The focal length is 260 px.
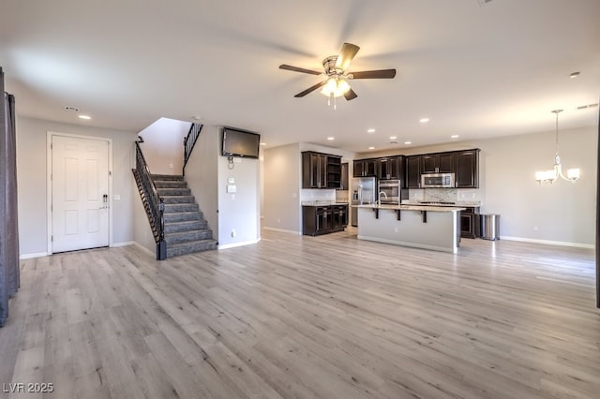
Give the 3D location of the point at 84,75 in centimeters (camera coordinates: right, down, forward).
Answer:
(-268, -155, 329)

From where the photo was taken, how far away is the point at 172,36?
2.51 m

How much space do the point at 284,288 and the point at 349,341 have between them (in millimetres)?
1437

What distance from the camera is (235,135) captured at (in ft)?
20.4

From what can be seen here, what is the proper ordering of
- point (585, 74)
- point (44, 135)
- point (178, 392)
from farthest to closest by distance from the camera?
1. point (44, 135)
2. point (585, 74)
3. point (178, 392)

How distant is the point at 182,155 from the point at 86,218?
3265 mm

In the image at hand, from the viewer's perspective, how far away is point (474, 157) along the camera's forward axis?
295 inches

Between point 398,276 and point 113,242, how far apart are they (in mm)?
6319

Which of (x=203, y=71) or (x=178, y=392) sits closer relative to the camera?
(x=178, y=392)

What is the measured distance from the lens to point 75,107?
14.9 ft

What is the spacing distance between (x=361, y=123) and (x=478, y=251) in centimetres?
380

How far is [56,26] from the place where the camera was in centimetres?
234

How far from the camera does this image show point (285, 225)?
337 inches

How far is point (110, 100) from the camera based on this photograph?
4.18 metres

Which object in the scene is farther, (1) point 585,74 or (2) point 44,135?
(2) point 44,135

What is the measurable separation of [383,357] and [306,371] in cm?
65

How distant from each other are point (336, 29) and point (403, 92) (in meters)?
1.95

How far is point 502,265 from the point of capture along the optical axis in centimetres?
466

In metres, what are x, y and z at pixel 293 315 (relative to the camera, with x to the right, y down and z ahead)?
(-0.07, 1.24, 2.83)

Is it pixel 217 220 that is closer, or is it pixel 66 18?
pixel 66 18

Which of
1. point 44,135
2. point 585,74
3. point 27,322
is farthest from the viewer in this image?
point 44,135

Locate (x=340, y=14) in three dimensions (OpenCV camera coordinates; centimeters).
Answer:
(34, -154, 219)

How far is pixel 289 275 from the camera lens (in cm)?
414
